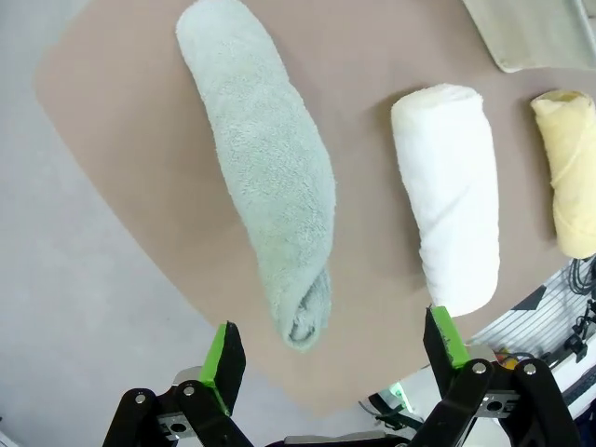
(1) I need to know which is nearer the camera, the spot at pixel (505, 18) or the teal cone at (264, 158).
Solution: The teal cone at (264, 158)
(2) I need to know which is nearer the camera, the spot at pixel (440, 62) or the spot at pixel (517, 43).
Solution: The spot at pixel (517, 43)
(3) I need to know which is nearer the camera, the spot at pixel (120, 165) or the spot at pixel (431, 428).
Solution: The spot at pixel (431, 428)
(4) I need to know which is nearer the camera, the spot at pixel (100, 422) or the spot at pixel (527, 341).
Solution: The spot at pixel (527, 341)
(5) How much is the distance from the teal cone at (264, 158) to the spot at pixel (120, 165) (cm)?
Solution: ~20.2 centimeters
